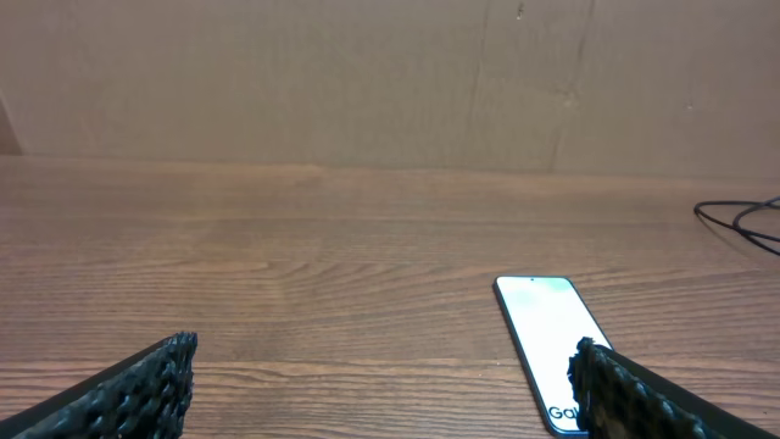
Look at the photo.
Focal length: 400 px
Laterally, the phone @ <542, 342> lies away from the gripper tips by 12.2 cm to the right.
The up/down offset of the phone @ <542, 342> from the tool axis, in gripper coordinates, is 15.3 cm down.
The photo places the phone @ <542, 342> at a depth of 31.5 cm.
